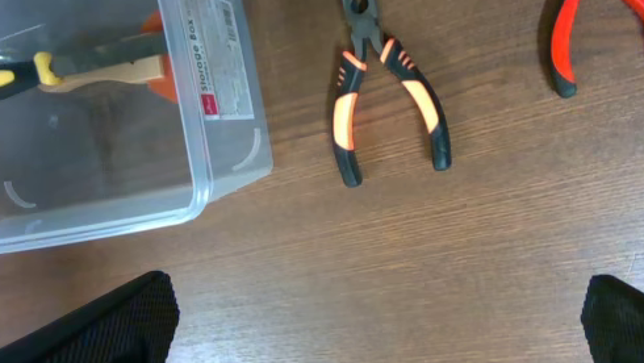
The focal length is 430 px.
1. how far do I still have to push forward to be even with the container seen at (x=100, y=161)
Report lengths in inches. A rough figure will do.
10
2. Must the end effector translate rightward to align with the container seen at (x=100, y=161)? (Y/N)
N
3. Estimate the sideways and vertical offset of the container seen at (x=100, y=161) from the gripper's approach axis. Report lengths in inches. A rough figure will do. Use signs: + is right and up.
[-9, -4]
